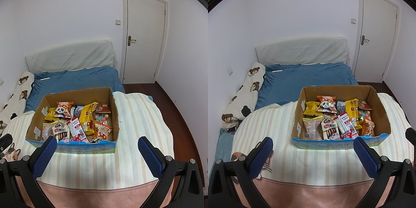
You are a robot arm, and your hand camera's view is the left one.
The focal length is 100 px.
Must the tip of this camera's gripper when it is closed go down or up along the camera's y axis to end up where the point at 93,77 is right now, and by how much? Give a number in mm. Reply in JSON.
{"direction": "up", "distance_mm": 463}

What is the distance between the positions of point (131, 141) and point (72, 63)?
166.0 centimetres

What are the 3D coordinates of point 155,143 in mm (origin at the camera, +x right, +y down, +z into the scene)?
(209, 152, 331)

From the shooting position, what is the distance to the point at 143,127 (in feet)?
1.238

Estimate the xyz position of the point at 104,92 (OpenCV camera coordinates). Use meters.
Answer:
(0.004, -0.055, 0.460)

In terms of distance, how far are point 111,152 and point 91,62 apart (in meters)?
1.636

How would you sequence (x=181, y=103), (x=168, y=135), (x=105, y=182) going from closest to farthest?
(x=105, y=182) < (x=168, y=135) < (x=181, y=103)

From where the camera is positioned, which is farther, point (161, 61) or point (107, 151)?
point (161, 61)

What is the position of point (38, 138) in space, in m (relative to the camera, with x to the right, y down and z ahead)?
(-0.293, 0.156, 0.353)

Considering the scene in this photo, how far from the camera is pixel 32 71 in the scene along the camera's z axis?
143.8 cm

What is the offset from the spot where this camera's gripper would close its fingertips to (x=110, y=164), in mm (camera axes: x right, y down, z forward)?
(33, 177, 179)

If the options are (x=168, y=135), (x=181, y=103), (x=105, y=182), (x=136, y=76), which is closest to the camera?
(x=105, y=182)

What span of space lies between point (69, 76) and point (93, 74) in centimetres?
40.1

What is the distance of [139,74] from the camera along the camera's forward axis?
1.938 metres

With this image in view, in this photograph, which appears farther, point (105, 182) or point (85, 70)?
point (85, 70)

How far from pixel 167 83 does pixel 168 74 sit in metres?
0.193

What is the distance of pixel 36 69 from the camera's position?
1.440 m

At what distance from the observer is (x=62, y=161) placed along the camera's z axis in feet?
1.017

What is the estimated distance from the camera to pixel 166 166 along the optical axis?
5.6cm

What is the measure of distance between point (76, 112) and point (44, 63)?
5.123ft

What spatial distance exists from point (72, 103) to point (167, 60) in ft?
6.298

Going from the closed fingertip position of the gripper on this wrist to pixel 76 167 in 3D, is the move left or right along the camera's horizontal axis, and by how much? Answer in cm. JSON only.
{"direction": "left", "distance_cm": 8.9}

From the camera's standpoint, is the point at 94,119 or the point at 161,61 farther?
the point at 161,61

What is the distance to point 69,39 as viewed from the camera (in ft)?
4.349

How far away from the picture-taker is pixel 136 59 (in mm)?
1705

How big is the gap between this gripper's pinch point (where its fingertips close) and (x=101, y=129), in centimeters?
23.9

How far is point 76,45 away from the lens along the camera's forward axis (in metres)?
1.404
